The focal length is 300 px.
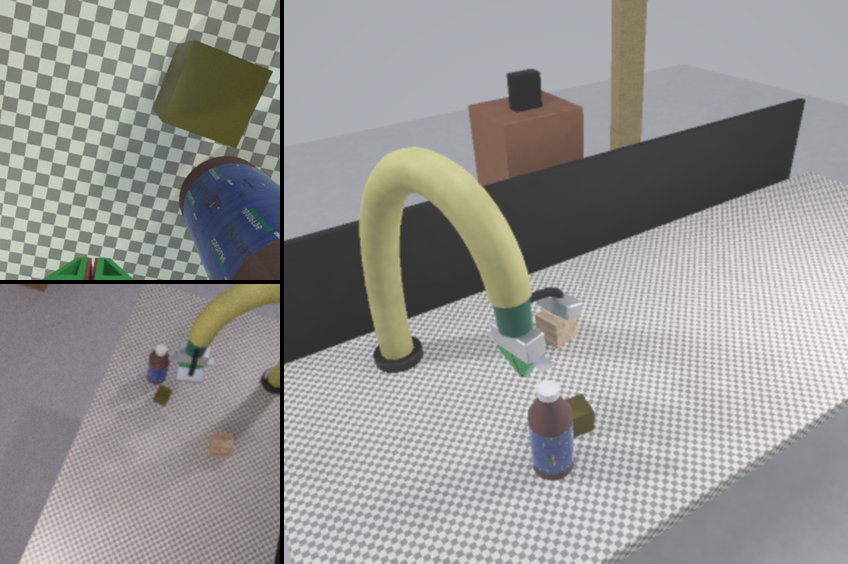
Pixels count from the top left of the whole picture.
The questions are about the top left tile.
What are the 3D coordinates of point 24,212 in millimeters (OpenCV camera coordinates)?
(-83, 52, 211)

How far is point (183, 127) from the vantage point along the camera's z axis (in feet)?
0.519

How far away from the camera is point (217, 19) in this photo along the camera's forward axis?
186 mm

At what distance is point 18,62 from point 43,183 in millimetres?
83

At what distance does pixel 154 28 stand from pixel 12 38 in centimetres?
8.8

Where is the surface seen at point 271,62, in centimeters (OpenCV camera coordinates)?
(8.3, -4.9, 19.6)

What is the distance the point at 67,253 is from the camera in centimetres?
22.2

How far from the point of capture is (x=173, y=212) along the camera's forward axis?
219 millimetres

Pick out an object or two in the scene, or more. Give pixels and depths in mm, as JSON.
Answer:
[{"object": "bottle", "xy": [261, 229], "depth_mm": 128}, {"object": "cube", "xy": [210, 92], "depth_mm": 154}]

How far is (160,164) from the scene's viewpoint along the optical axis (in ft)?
0.685

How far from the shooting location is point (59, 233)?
0.217 metres

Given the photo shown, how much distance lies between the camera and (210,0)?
0.183 m

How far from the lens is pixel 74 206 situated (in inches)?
8.36
